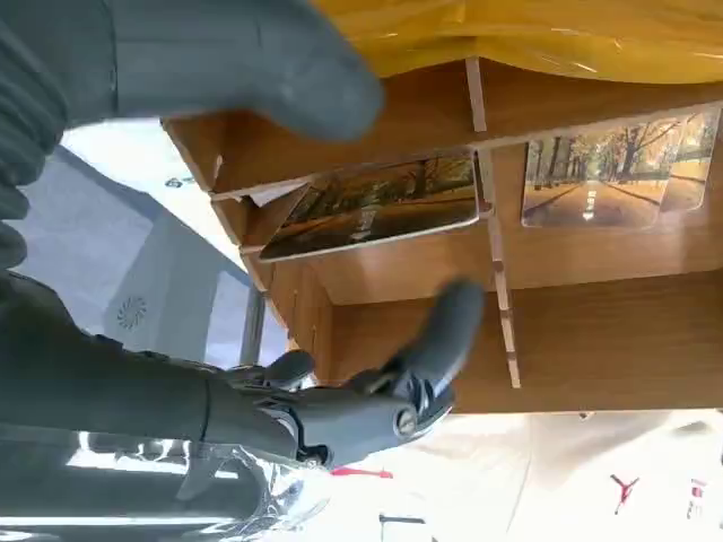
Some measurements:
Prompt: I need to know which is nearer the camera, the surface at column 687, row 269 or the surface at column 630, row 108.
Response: The surface at column 630, row 108, by the look of it.

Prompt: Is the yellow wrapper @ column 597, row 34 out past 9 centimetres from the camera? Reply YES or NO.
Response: YES

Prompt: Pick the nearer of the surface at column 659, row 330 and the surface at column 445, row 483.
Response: The surface at column 659, row 330, I think.

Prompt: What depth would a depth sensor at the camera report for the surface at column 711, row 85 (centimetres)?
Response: Roughly 13.5 centimetres.

